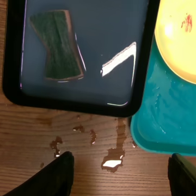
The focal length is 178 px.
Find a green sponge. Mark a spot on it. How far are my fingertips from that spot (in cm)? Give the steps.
Where the fingertips would meet: at (120, 160), depth ≈ 9.5 cm
Green sponge: at (59, 46), depth ≈ 23.6 cm
Forward = object depth - fingertip depth = 23.6 - 9.5 = 14.1 cm
Right of the fingertips ≈ -8.4 cm
Down from the fingertips ≈ -10.3 cm
Total distance = sqrt(forward^2 + right^2 + down^2) = sqrt(14.1^2 + (-8.4)^2 + (-10.3)^2) = 19.4 cm
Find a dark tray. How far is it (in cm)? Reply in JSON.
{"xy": [110, 32], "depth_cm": 26.5}
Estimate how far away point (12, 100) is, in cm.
22.8
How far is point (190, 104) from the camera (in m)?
0.309
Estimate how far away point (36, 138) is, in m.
0.283
